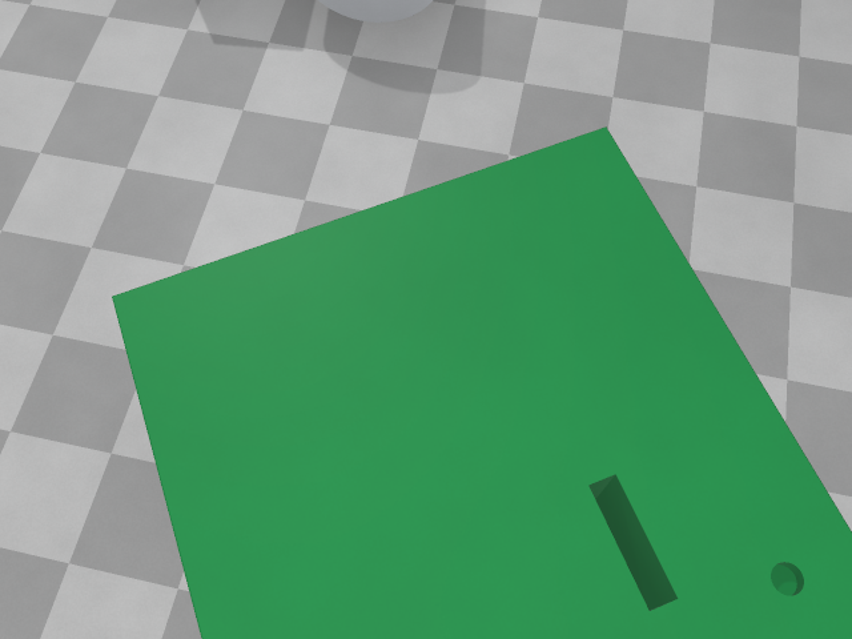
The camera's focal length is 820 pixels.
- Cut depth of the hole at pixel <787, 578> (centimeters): 0.5
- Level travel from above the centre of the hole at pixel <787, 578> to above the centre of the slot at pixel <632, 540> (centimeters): 4.1
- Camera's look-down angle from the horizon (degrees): 65
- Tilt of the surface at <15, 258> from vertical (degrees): 90
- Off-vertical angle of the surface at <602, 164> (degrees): 90
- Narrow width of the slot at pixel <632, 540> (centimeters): 0.8
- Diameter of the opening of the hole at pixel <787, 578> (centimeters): 0.9
